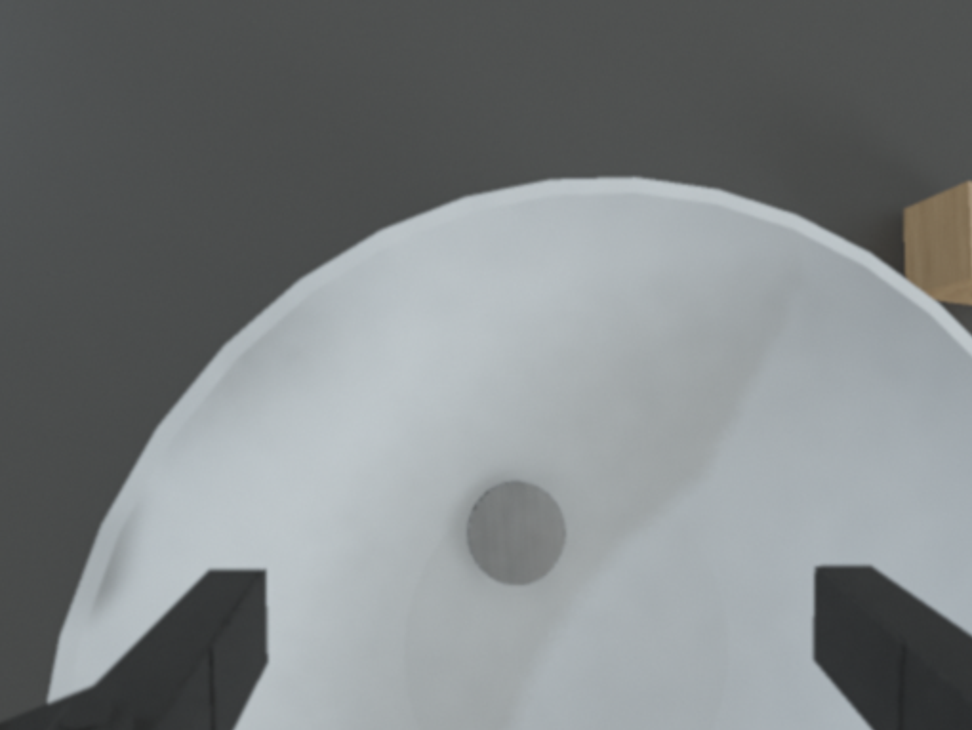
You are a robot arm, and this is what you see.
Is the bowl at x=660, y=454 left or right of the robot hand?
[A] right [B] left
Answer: A
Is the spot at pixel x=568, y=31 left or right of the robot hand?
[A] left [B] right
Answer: B
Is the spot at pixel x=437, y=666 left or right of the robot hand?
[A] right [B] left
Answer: B
